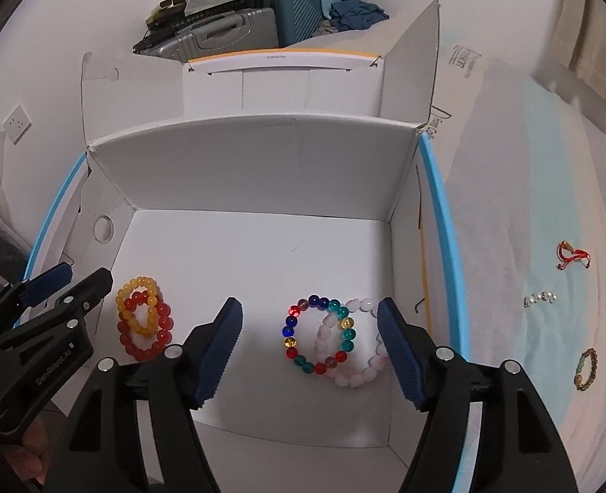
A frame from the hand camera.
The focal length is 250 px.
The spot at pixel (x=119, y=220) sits 259 mm from the camera.
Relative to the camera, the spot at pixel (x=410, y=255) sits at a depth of 176 mm.
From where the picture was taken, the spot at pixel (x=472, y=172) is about 293 mm away.
